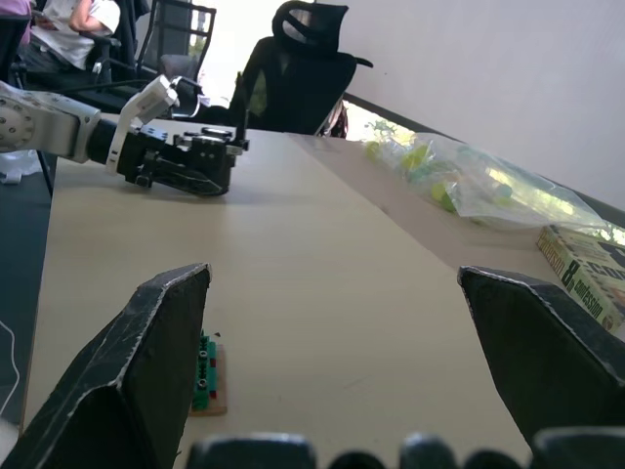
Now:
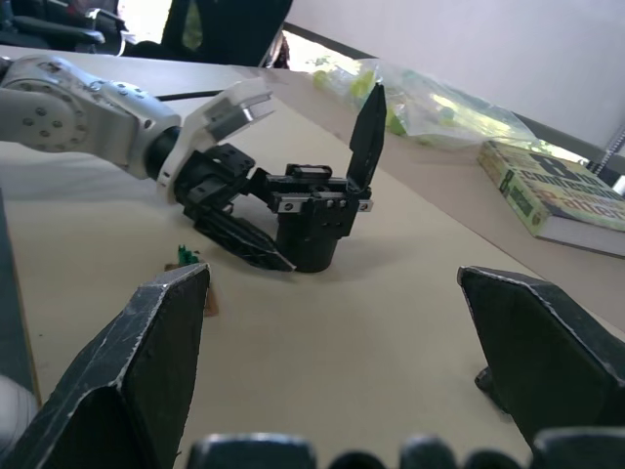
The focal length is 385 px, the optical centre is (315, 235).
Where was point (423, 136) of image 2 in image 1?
[476, 217]
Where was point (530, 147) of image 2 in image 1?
[599, 234]
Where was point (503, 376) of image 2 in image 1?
on the gripper
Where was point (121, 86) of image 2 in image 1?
moved
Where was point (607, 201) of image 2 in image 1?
out of view
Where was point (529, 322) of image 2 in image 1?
on the gripper
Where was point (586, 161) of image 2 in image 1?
out of view
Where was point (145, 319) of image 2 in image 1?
on the gripper
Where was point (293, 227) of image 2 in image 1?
moved
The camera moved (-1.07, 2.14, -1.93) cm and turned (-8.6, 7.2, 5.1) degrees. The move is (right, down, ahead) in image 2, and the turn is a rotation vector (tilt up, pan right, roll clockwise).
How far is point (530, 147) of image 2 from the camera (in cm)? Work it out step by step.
In image 1: (599, 234)
Lens distortion: small
With the camera's turn undone = (599, 234) rotated by (8.6, -7.2, -5.1) degrees = (530, 156)
Shift in y = 156 − 147 = 9 px, too small to triangulate
Depth by eye ≈ 64.5 cm
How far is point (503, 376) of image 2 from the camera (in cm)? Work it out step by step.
In image 1: it moves with the camera, so can't triangulate
Depth by eye ≈ 8.4 cm
